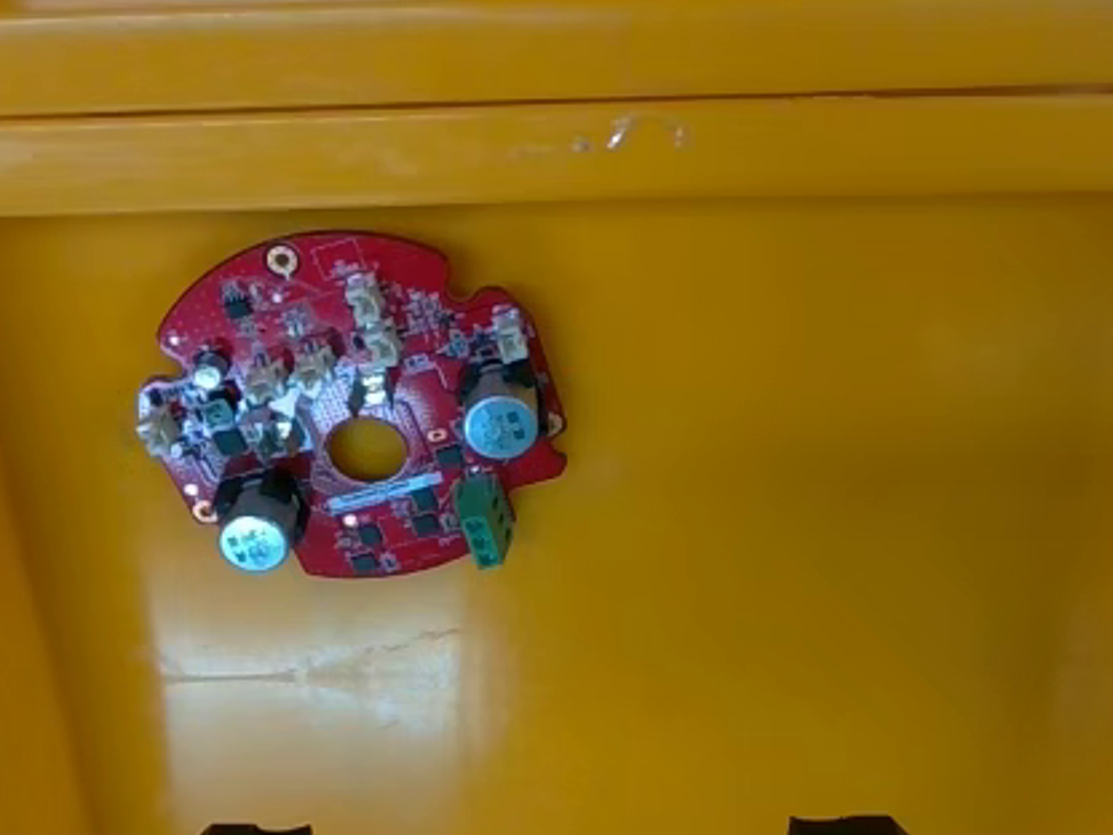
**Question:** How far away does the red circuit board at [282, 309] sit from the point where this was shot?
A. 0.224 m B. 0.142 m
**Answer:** A

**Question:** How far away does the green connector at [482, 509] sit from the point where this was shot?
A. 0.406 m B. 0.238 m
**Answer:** B

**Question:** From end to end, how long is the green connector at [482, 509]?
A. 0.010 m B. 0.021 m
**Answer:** B

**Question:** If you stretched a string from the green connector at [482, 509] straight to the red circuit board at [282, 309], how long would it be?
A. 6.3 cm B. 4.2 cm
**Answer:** A

